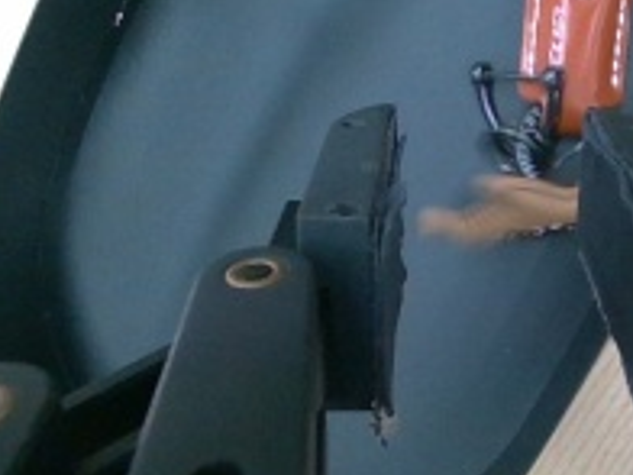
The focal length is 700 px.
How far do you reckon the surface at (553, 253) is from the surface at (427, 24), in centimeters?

6.9 centimeters

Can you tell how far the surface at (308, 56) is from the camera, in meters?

0.192 meters

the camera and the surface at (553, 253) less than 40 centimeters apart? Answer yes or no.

Yes

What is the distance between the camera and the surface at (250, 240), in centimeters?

20.5 centimeters

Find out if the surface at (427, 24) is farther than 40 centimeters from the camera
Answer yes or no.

No

